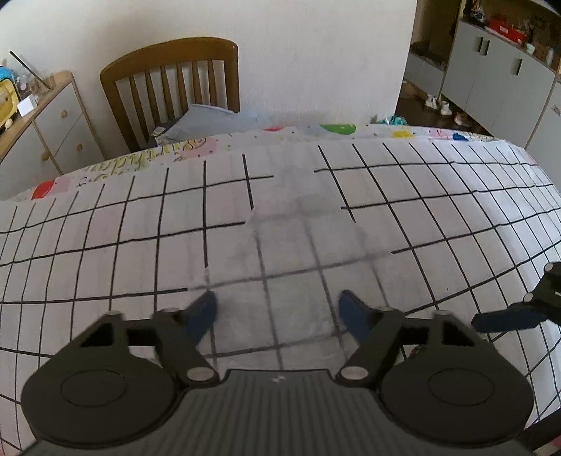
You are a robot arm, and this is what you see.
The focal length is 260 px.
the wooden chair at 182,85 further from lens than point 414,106 No.
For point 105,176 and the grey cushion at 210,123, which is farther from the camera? The grey cushion at 210,123.
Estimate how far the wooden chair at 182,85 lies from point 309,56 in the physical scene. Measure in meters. 0.456 m.
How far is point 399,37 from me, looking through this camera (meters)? 0.755 m.
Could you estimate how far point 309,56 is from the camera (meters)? 0.786 m.
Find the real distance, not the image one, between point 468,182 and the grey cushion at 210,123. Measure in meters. 0.643 m.
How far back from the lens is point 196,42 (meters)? 0.560 m.
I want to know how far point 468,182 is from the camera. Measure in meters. 0.237 m.
